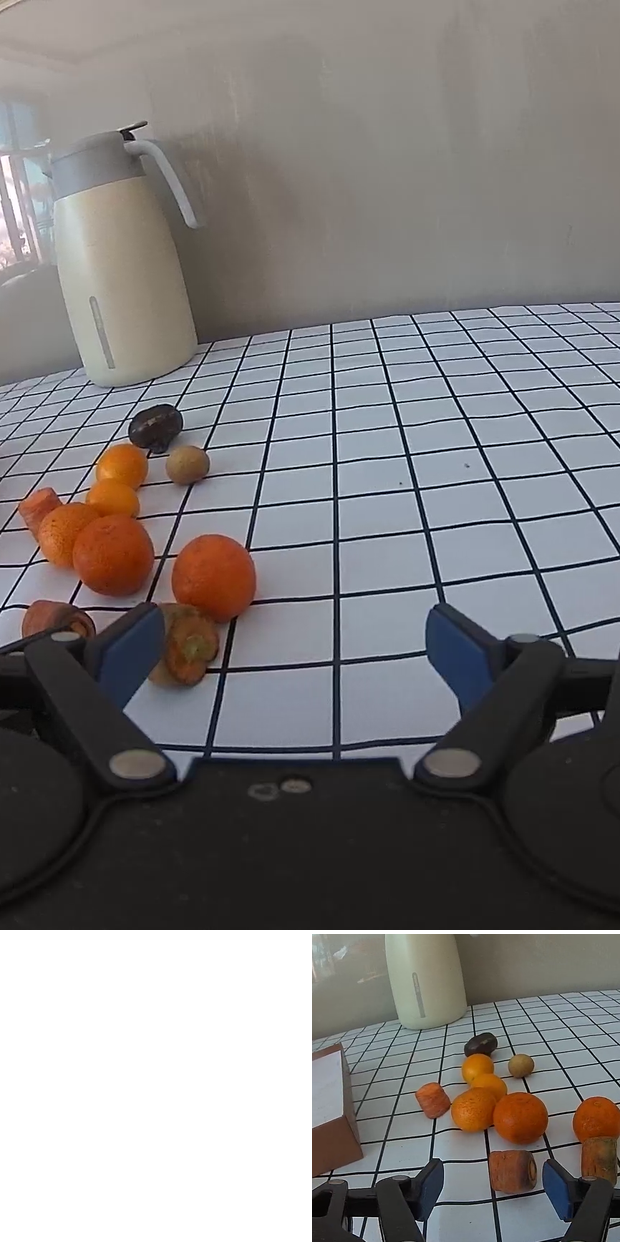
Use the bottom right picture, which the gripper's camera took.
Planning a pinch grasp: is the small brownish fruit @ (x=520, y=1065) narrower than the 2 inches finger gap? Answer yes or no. yes
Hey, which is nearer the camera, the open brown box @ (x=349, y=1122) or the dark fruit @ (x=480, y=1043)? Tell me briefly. Going with the open brown box.
